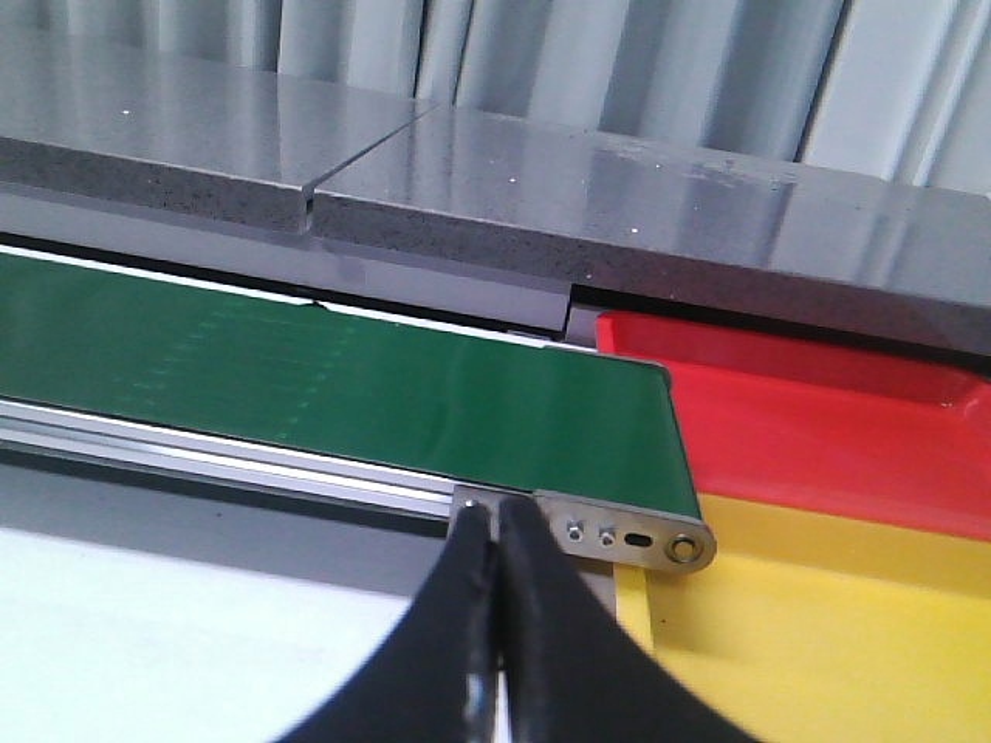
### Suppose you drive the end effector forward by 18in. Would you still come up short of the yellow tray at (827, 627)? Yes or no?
No.

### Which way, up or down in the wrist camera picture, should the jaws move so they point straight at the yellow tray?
down

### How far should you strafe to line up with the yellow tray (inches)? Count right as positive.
6.3

